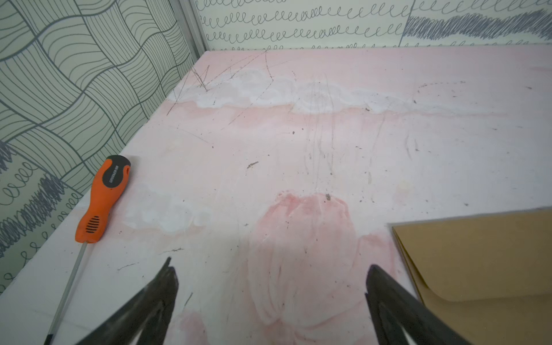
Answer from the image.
**What's the z-distance of pixel (x=141, y=62) from the camera?**
31.1 centimetres.

**Which would the camera see as farther away: pixel (x=113, y=167) or pixel (x=440, y=266)?**
Pixel (x=113, y=167).

**Is pixel (x=225, y=108) located more distant from the camera compared to pixel (x=248, y=331)?**
Yep.

**In this photo, does pixel (x=46, y=235) lie less than 10 centimetres from the point the shot was taken from?**
Nope.

